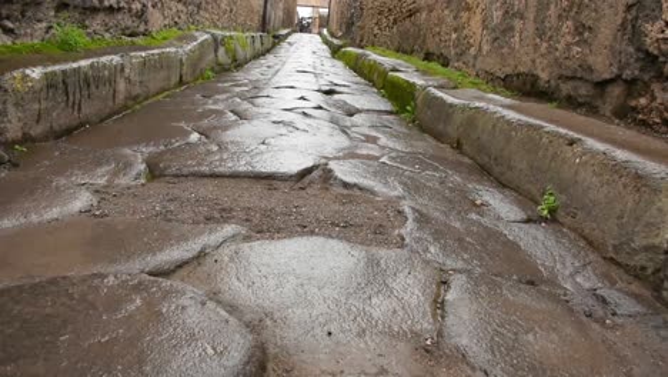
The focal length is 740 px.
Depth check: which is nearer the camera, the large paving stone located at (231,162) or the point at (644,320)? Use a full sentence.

Of the two, the large paving stone located at (231,162) and the point at (644,320), the one nearest the camera is the point at (644,320).

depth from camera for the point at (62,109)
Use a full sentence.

The distance between the lens and the point at (62,109) is 290 centimetres.

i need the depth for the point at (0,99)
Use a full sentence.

The point at (0,99) lies at roughly 258 centimetres from the camera.

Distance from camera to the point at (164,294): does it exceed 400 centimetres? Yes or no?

no

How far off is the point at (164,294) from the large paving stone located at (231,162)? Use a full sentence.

The large paving stone located at (231,162) and the point at (164,294) sit about 94 centimetres from each other.

